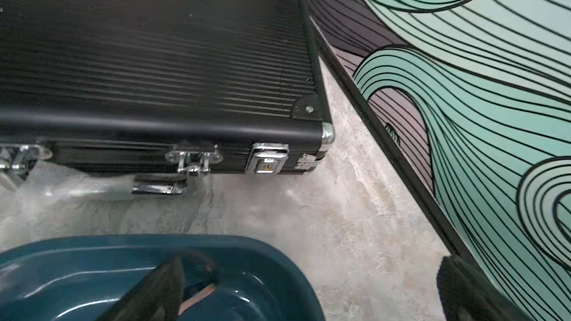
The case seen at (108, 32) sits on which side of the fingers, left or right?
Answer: left
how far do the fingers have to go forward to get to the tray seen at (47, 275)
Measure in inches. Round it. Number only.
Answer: 1
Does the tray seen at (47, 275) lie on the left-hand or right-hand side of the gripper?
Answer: left
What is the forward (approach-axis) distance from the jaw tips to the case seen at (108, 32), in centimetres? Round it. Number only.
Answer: 13
